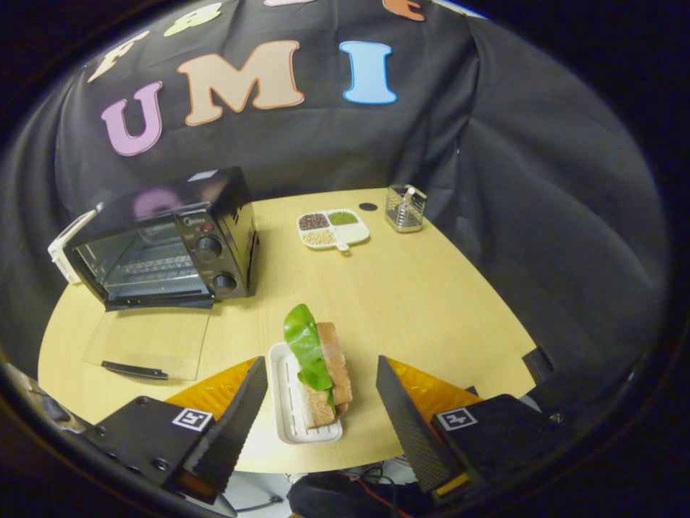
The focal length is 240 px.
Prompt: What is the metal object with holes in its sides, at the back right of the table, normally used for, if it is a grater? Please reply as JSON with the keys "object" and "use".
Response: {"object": "grater", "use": "shredding food such as cheese or vegetables"}

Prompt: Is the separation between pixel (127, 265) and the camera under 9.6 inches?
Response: no

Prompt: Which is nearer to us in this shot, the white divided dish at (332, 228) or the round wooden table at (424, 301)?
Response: the round wooden table

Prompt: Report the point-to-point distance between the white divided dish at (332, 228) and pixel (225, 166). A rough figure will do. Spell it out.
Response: seventeen inches

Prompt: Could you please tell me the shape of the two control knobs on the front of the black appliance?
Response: Round

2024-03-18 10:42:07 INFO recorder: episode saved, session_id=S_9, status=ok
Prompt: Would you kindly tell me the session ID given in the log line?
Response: S_9

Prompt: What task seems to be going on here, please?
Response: Preparing a sandwich

